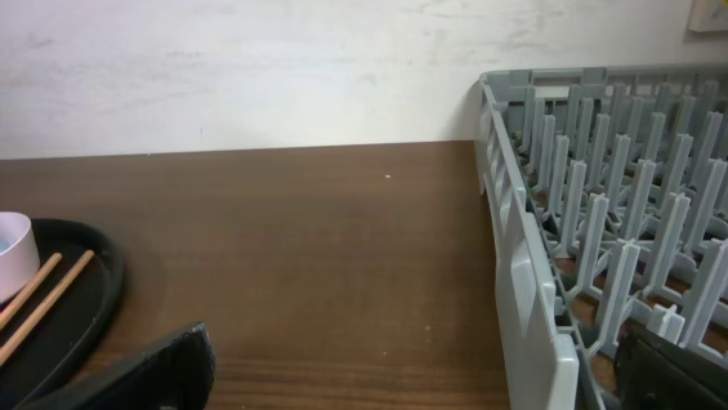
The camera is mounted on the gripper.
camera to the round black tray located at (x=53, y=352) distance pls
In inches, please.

12.1 inches

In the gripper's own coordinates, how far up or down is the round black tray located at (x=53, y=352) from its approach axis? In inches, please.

down: 6.5 inches

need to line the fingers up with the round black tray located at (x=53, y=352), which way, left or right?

left

